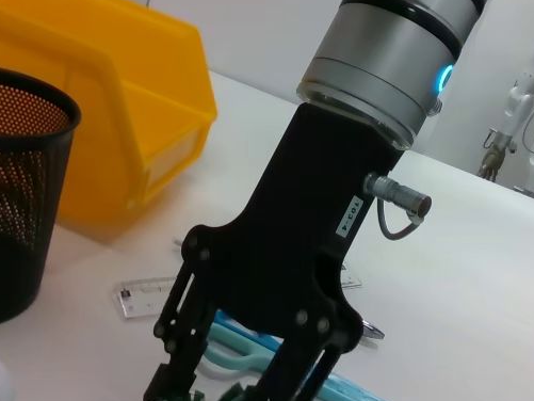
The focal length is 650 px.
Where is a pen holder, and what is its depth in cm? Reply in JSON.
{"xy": [1, 201], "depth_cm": 29.1}
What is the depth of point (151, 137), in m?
0.511
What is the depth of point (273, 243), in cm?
25.3
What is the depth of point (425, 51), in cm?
24.6
